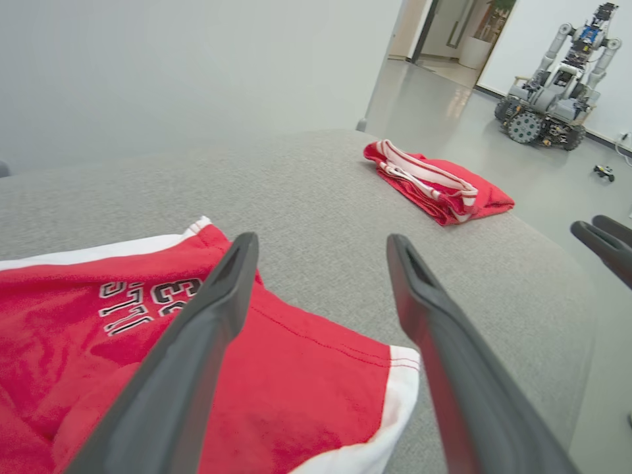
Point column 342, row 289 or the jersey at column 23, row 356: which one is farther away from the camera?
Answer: Point column 342, row 289.
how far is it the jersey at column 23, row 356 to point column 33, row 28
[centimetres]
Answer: About 51.8 centimetres.
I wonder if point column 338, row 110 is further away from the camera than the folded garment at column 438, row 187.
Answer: Yes.
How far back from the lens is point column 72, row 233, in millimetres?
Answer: About 242 millimetres.
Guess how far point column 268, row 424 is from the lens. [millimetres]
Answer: About 159 millimetres.
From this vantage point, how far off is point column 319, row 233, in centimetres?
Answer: About 31.5 centimetres.
